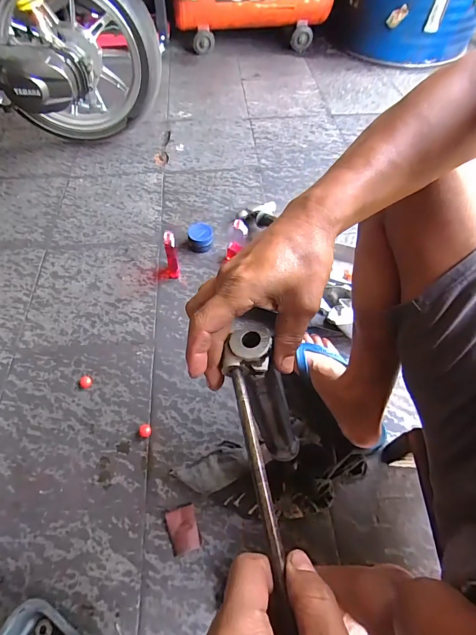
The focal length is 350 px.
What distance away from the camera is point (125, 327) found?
75.5cm

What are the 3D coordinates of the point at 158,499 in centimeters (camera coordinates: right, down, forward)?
(-13.5, 29.3, 59.6)

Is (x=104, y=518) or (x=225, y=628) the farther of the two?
(x=104, y=518)

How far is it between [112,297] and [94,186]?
422 millimetres

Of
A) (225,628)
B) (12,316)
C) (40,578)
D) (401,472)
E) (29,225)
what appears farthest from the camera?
(29,225)

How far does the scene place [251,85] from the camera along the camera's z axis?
1329mm

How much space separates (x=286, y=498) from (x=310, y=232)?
48.5cm

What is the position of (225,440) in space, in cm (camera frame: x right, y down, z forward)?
(-2.7, 21.2, 65.0)

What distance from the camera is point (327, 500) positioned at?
0.602 metres

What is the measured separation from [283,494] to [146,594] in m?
0.248

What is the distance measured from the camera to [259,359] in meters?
0.284

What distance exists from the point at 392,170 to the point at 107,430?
603 millimetres

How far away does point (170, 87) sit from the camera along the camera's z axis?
126.5cm

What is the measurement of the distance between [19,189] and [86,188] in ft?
0.661

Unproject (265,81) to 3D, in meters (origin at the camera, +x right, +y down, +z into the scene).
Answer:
(0.104, -0.945, 1.345)

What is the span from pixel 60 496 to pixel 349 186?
0.634 meters

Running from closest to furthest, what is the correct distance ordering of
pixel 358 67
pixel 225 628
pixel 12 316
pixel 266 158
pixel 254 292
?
pixel 225 628 < pixel 254 292 < pixel 12 316 < pixel 266 158 < pixel 358 67

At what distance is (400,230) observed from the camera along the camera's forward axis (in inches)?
16.64

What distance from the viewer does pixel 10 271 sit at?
2.660ft

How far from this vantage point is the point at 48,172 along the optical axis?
1012 mm

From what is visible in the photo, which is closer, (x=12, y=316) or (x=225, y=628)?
(x=225, y=628)

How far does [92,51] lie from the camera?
0.856 meters

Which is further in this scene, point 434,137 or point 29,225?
point 29,225
